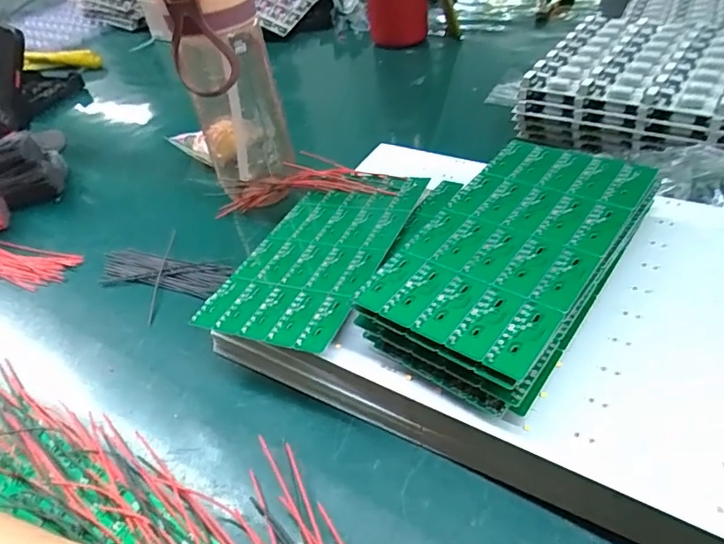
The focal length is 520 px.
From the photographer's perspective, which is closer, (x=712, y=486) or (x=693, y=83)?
(x=712, y=486)

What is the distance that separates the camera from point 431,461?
28.9cm

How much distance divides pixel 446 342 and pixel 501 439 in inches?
2.15

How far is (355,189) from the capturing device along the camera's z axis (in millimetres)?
425

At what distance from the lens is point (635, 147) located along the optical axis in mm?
458

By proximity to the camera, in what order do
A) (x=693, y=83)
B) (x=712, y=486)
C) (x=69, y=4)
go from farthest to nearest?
1. (x=69, y=4)
2. (x=693, y=83)
3. (x=712, y=486)

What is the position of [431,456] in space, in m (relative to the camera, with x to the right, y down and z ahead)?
(0.039, 0.103, 0.291)

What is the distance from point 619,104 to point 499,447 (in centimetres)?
33.3

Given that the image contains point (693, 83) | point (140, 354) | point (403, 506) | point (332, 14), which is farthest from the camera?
point (332, 14)

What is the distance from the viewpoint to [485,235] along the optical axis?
309mm

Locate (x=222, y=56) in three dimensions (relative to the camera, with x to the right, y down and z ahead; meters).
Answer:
(-0.105, -0.162, 0.392)

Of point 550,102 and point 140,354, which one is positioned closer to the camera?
point 140,354

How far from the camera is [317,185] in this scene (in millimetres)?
440

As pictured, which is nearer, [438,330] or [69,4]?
[438,330]

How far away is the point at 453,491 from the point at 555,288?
11.9 centimetres

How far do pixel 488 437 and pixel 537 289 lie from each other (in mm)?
79

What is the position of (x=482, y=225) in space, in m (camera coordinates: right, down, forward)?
(0.073, -0.028, 0.317)

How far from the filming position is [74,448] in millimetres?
311

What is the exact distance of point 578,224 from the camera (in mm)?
303

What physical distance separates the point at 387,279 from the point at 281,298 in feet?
0.263

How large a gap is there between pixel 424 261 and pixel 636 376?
0.126 m

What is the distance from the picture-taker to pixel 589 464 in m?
0.237

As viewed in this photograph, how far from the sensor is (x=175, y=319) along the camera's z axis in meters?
0.399
